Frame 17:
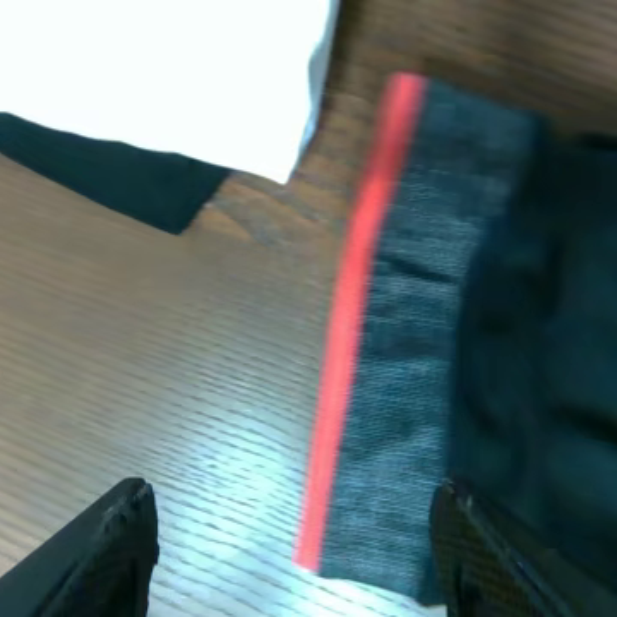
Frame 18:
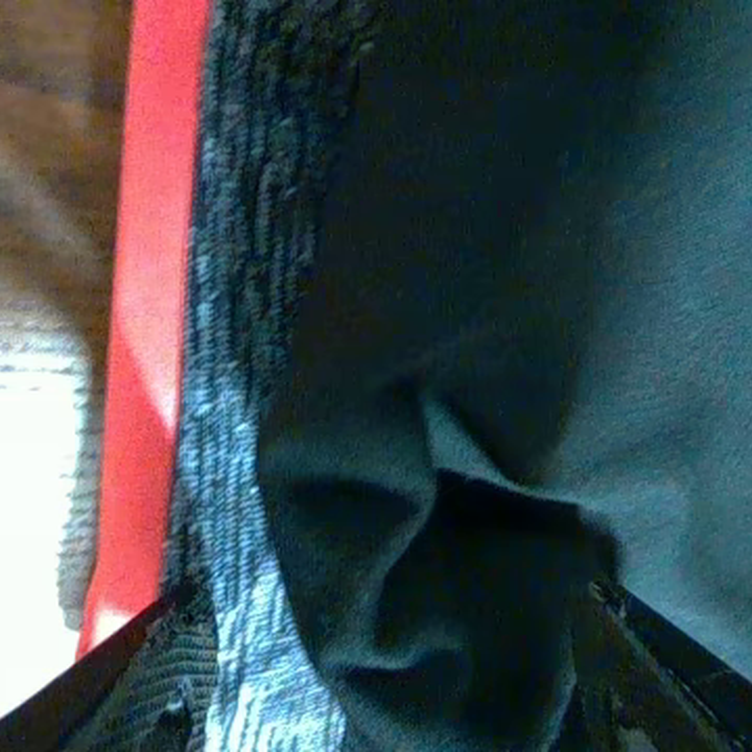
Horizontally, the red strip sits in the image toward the left.
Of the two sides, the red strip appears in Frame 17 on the right.
